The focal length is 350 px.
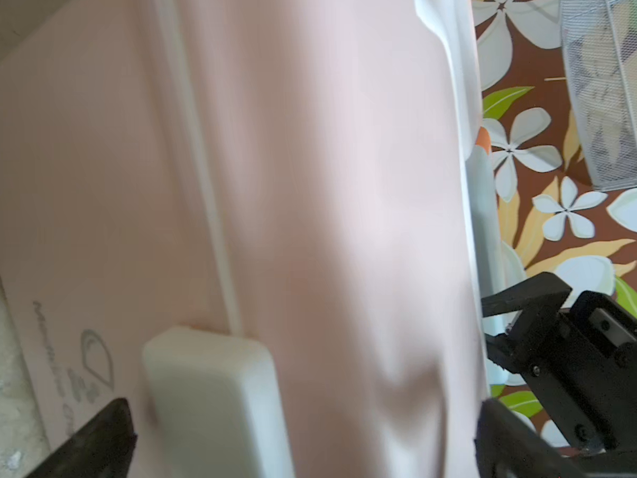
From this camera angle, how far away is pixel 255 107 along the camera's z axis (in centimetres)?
6.1

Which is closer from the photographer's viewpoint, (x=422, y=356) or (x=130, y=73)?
(x=130, y=73)

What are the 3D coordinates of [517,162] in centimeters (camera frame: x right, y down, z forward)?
(34.8, -12.8, 63.3)

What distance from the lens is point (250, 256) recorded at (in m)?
0.07

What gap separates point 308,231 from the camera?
0.07m

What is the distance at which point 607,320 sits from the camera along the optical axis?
21.5 centimetres

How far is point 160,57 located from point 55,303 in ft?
0.31

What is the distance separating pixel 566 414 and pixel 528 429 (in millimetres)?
170

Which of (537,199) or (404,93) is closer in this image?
(404,93)

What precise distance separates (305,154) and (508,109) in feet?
2.25

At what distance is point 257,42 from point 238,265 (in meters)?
0.04

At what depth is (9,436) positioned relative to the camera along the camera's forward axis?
13.9 centimetres

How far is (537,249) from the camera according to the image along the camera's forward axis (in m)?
0.64

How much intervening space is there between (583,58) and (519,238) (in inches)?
11.30

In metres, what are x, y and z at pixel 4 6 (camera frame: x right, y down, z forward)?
(-0.133, -0.092, 0.140)

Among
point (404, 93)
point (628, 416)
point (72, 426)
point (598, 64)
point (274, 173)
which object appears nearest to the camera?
point (274, 173)

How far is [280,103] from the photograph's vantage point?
61 millimetres

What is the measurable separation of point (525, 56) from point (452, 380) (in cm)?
67.5

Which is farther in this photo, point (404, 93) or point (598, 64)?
point (598, 64)

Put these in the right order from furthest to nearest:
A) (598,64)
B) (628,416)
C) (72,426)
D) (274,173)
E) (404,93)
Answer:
(598,64) → (628,416) → (72,426) → (404,93) → (274,173)

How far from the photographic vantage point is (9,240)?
0.12 m

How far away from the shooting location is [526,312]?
22.9 centimetres

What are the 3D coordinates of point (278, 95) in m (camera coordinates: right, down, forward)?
(-0.007, -0.023, 0.060)
